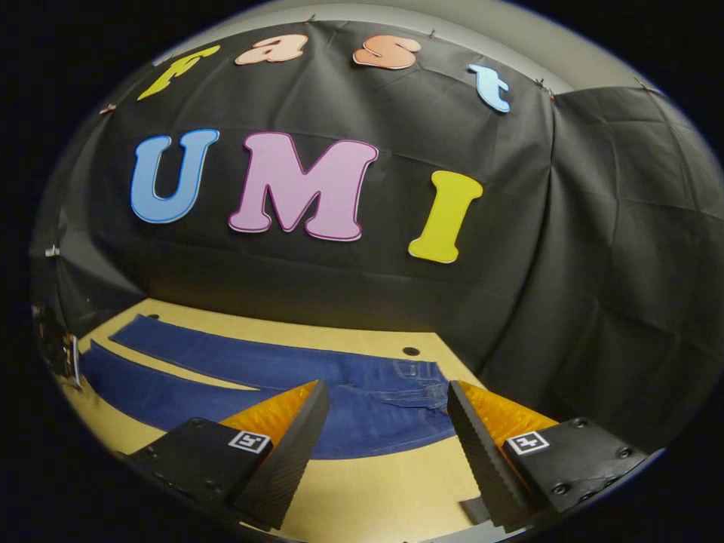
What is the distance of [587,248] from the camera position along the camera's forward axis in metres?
0.462

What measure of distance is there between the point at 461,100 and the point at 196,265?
0.877 meters

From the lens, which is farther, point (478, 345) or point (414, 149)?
point (478, 345)

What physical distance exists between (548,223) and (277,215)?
2.535 feet

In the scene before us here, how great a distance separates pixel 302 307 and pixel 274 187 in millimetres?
360

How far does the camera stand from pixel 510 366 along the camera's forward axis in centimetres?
63.4

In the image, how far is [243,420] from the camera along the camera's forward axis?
0.081 meters

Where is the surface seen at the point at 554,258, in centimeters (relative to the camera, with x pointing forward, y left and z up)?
(56.5, -58.3, 5.1)

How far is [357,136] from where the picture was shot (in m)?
0.476

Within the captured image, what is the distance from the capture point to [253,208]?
496 mm

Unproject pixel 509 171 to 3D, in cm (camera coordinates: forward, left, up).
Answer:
(55.3, -42.0, 33.7)

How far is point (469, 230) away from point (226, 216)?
0.628 meters

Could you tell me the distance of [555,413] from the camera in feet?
1.266

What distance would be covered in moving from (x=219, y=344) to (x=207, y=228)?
0.327m

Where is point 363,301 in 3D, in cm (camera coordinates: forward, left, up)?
(66.1, -0.5, -9.3)

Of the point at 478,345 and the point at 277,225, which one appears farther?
the point at 478,345

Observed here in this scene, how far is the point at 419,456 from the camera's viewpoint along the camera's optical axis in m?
0.301

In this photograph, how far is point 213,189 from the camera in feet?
1.529

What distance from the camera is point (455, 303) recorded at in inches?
27.78

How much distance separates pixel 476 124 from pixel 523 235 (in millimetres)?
413
